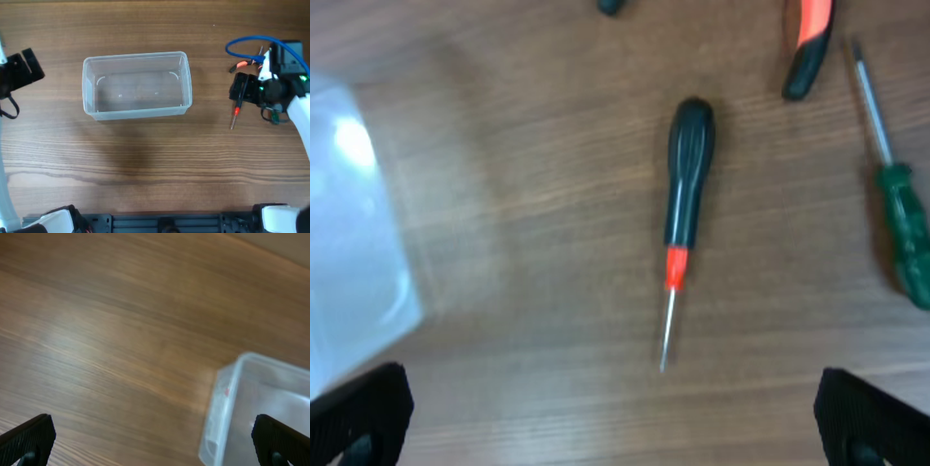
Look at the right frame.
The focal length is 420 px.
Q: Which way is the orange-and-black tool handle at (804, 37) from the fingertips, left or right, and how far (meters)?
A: Right 0.090 m
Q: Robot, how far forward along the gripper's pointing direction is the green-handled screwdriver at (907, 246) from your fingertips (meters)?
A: 0.108 m
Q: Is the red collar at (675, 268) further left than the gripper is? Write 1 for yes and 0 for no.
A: 0
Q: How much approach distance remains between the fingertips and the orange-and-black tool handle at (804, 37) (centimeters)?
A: 14.7 cm
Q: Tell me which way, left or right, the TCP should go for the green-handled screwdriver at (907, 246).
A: Right
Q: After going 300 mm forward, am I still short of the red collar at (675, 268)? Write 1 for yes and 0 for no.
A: 0
